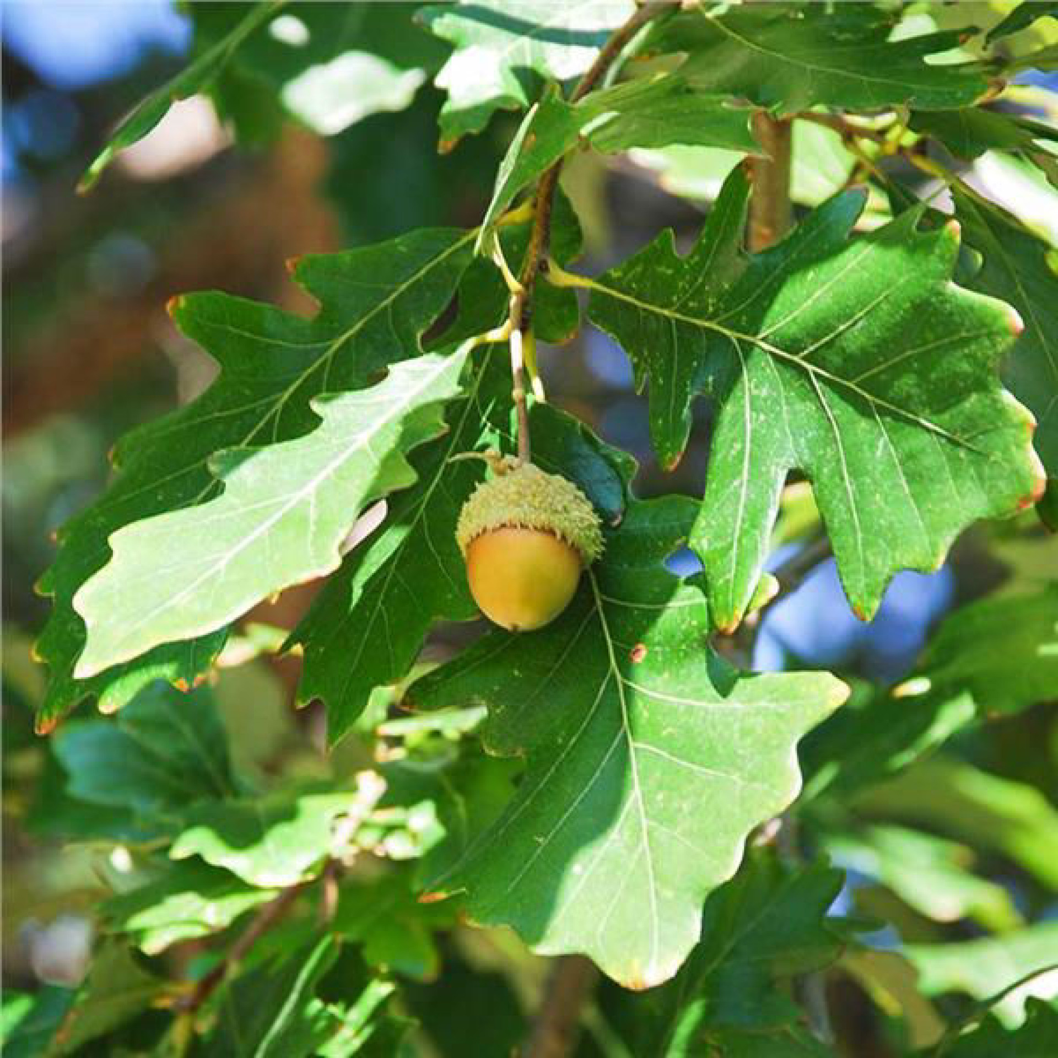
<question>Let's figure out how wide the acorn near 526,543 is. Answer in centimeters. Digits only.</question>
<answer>2.1</answer>
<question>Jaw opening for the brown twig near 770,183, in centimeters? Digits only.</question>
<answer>0.7</answer>
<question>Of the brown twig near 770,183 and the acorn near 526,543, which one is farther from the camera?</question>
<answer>brown twig</answer>
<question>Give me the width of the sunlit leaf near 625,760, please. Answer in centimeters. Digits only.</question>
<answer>5.5</answer>
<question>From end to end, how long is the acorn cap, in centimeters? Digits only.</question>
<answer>1.9</answer>
